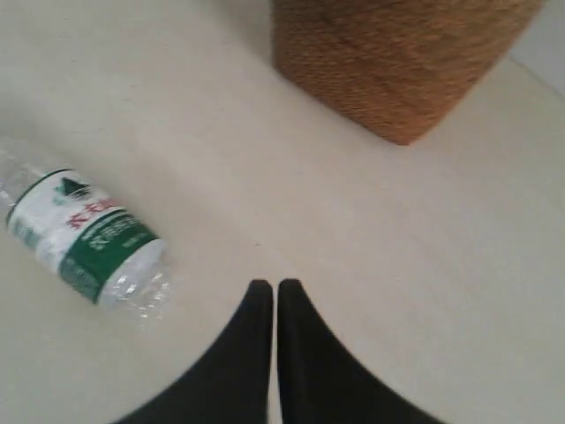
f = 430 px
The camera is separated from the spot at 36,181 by 31.7 centimetres.
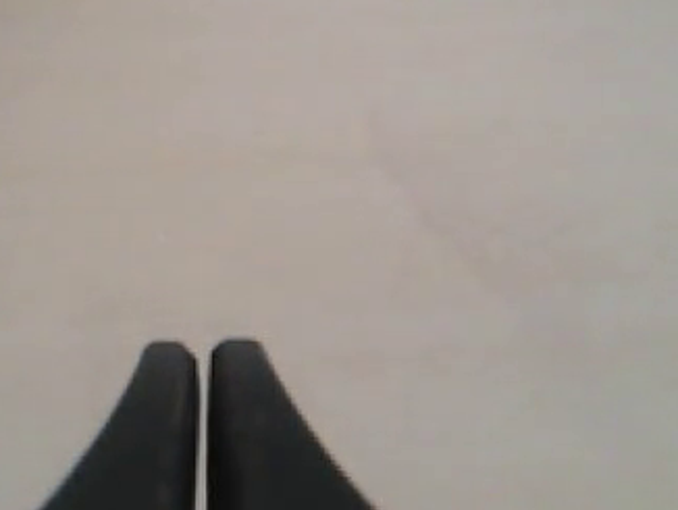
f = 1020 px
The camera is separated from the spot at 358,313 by 39.2 centimetres.
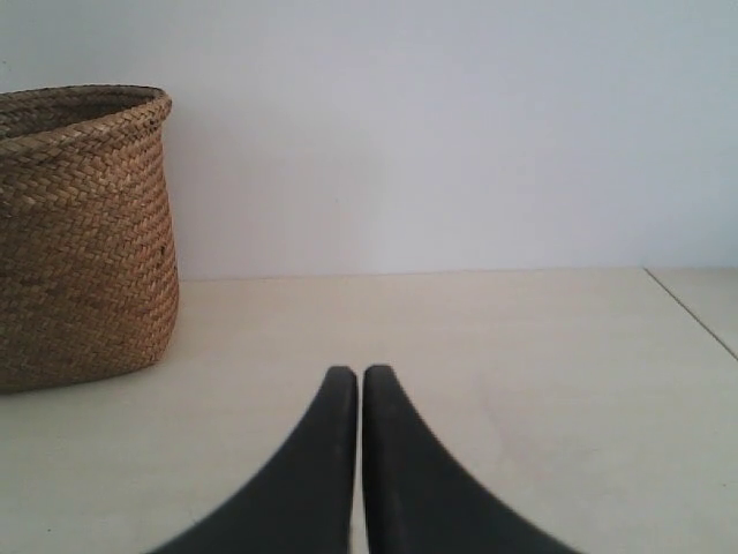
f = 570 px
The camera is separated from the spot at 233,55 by 59.0 centimetres.
